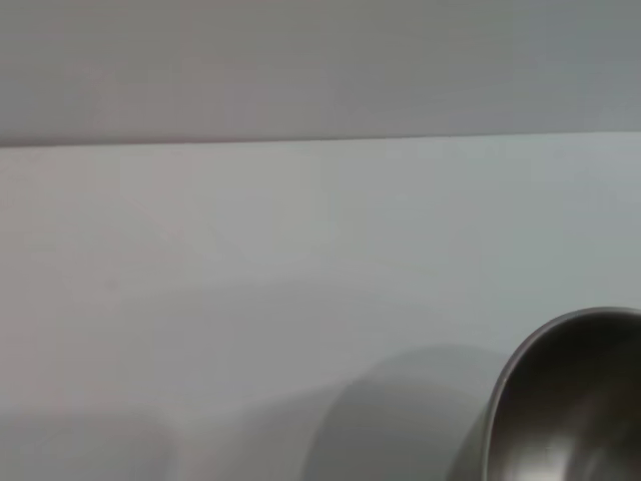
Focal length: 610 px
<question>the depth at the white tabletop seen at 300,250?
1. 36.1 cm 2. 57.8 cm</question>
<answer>1. 36.1 cm</answer>
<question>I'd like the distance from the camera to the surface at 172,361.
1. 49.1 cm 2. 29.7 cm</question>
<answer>2. 29.7 cm</answer>
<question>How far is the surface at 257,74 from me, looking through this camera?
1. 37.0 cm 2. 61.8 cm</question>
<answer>1. 37.0 cm</answer>
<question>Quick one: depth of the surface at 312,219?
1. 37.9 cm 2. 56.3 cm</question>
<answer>1. 37.9 cm</answer>
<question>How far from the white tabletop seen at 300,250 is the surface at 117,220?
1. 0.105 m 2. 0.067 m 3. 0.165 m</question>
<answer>1. 0.105 m</answer>
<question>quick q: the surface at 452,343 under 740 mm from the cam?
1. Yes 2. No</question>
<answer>1. Yes</answer>
